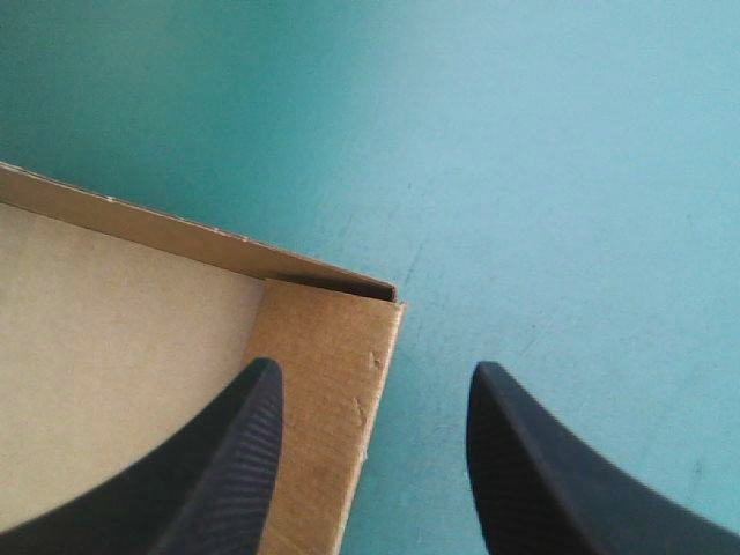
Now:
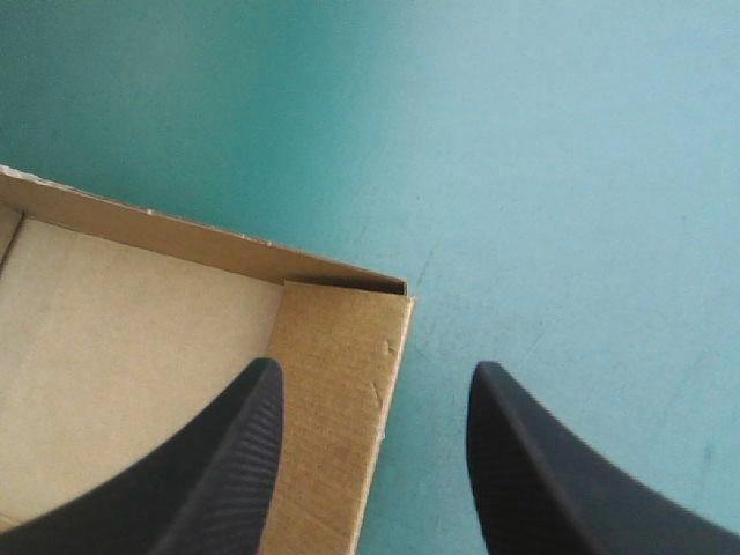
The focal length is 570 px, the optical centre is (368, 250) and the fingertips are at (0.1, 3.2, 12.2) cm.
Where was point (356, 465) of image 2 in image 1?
[336, 487]
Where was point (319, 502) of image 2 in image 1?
[296, 524]
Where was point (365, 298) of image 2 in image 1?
[351, 303]
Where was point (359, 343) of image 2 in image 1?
[342, 353]
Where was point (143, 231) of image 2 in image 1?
[106, 218]
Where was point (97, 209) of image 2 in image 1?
[55, 193]
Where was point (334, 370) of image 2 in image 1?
[315, 381]
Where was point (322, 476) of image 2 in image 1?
[299, 497]
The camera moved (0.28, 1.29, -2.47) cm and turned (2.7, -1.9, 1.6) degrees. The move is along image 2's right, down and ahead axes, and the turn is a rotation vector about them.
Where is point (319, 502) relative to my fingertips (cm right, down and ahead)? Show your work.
Same point in image 1: (296, 524)
Lens distortion: small
Corrected for the turn = (296, 524) rotated by (-2.7, 1.9, -1.6) degrees = (322, 559)
Shift in y = 559 - 502 = 57 px
Pixels from centre = 559 - 250 = 309 px
Depth = (focal length * move down - pixels from centre * move ahead) / shift = (570 * 1.29 - 309 * (-2.47)) / 57 = (735.3 - (-763.23)) / 57 = 1498.53 / 57 = 26.3 cm
Right of the camera = (x - centre x) * depth / focal length = (319 - 368) * 26.3 / 570 = -2.3 cm
Down from the camera = (y - centre y) * depth / focal length = (502 - 250) * 26.3 / 570 = 11.6 cm
Offset = (right, down, depth) - fingertips = (-2.3, 11.6, 26.3) - (0.1, 3.2, 12.2) = (-2.4, 8.4, 14.1) cm
Between the fingers? no
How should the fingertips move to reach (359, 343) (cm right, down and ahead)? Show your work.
Same point in image 1: (342, 353)
Lens distortion: small
Corrected for the turn = (342, 353) rotated by (-2.7, 1.9, -1.6) degrees = (364, 381)
Shift in y = 381 - 343 = 38 px
Pixels from centre = 381 - 250 = 131 px
Depth = (focal length * move down - pixels from centre * move ahead) / shift = (570 * 1.29 - 131 * (-2.47)) / 38 = (735.3 - (-323.57)) / 38 = 1058.87 / 38 = 27.9 cm
Right of the camera = (x - centre x) * depth / focal length = (359 - 368) * 27.9 / 570 = -0.4 cm
Down from the camera = (y - centre y) * depth / focal length = (343 - 250) * 27.9 / 570 = 4.6 cm
Offset = (right, down, depth) - fingertips = (-0.4, 4.6, 27.9) - (0.1, 3.2, 12.2) = (-0.5, 1.4, 15.7) cm
Between the fingers? no
